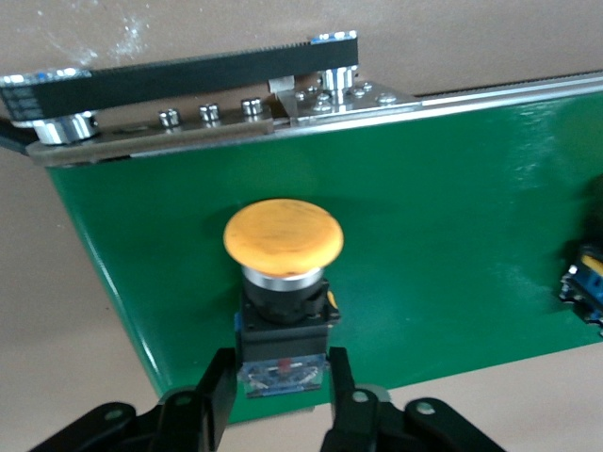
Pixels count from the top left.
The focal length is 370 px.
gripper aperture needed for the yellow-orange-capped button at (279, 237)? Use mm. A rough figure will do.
39 millimetres.

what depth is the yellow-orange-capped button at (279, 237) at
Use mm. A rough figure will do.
116 millimetres.

